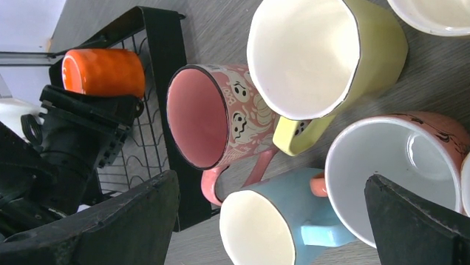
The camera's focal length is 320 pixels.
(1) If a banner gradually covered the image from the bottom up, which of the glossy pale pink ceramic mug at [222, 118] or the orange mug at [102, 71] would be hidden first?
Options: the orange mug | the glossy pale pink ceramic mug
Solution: the glossy pale pink ceramic mug
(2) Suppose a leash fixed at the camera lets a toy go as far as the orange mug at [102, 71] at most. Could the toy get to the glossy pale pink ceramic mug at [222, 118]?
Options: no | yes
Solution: yes
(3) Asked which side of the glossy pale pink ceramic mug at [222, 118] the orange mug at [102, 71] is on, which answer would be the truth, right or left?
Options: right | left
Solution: left
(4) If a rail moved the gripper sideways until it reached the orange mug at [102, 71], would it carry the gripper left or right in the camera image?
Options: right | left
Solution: left
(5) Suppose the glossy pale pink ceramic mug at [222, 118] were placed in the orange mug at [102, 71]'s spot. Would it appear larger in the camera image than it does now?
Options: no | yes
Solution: no
